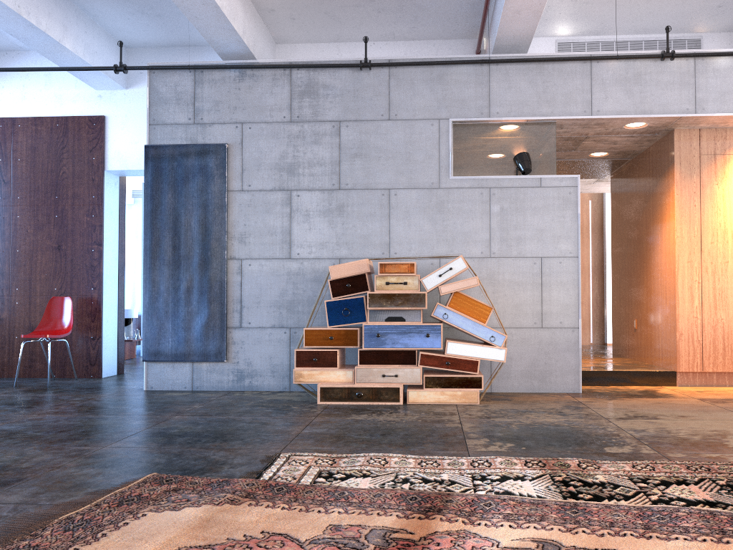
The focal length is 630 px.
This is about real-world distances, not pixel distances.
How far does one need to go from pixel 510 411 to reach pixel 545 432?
844mm

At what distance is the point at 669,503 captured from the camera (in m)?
2.69

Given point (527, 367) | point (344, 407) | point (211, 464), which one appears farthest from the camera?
point (527, 367)

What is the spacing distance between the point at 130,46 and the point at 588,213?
7.61 meters

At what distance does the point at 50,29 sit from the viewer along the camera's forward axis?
6.12 meters

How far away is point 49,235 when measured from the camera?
25.0ft

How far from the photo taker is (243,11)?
6.21m

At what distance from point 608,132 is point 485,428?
3.94m

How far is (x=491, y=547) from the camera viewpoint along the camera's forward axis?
7.11 ft

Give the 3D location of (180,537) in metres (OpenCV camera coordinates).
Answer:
(-0.76, 0.89, 2.28)

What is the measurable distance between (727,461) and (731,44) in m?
5.67

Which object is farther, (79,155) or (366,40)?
(79,155)

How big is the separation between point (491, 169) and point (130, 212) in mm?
12534

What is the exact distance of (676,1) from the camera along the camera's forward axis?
6.49 metres

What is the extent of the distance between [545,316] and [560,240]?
76cm

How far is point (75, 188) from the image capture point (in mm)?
7613

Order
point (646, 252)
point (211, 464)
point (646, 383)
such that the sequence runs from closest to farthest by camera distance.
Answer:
1. point (211, 464)
2. point (646, 383)
3. point (646, 252)

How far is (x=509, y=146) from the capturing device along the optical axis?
6.41 m

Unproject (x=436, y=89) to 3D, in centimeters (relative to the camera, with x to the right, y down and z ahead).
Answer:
(43, -200, 636)

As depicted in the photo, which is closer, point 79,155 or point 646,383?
point 646,383

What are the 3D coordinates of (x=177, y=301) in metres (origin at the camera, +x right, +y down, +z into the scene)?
(-2.18, 0.13, 6.42)

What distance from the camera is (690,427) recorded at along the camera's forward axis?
4427 millimetres
